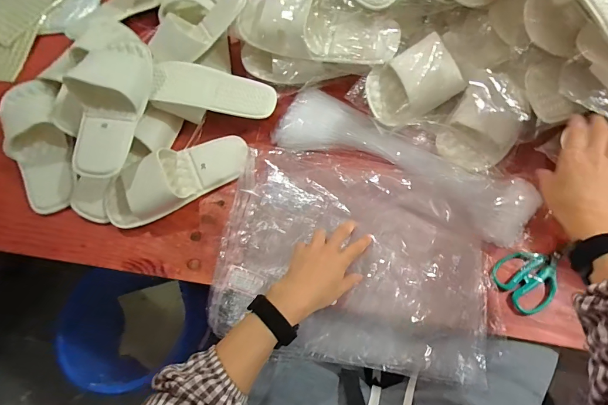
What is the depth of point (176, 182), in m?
0.533
